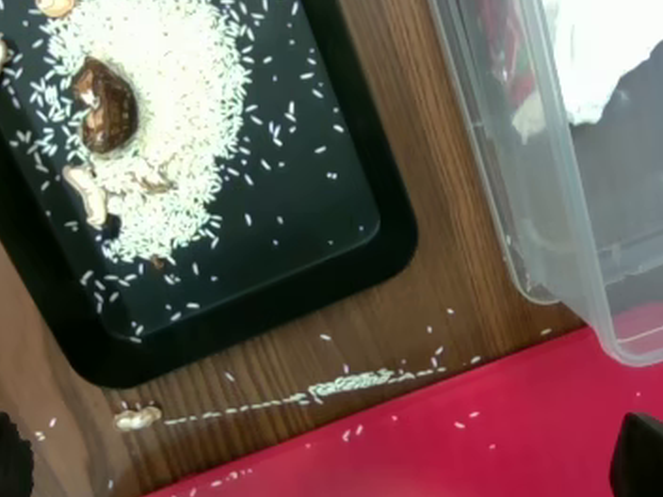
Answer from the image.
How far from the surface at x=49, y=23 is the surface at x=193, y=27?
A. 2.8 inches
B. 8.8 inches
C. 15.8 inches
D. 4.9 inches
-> A
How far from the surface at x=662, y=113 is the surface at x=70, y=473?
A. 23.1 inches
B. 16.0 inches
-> B
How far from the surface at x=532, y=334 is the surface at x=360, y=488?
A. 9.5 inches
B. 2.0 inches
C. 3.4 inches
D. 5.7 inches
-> D
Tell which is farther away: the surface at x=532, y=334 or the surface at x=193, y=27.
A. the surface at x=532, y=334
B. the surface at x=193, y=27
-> A
